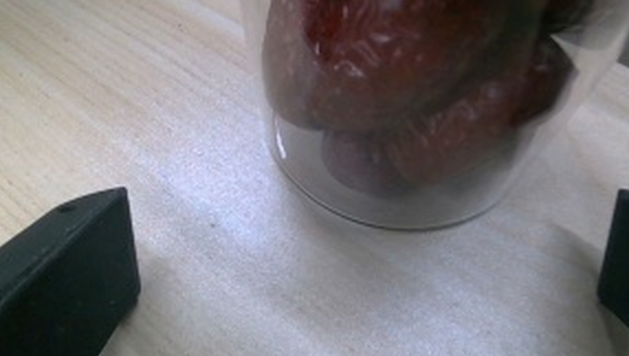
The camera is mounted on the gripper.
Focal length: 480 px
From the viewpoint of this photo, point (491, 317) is 9.3 centimetres away.
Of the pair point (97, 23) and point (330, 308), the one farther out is point (97, 23).
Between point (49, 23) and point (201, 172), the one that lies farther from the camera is point (49, 23).
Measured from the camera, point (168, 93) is 11.9 centimetres away.
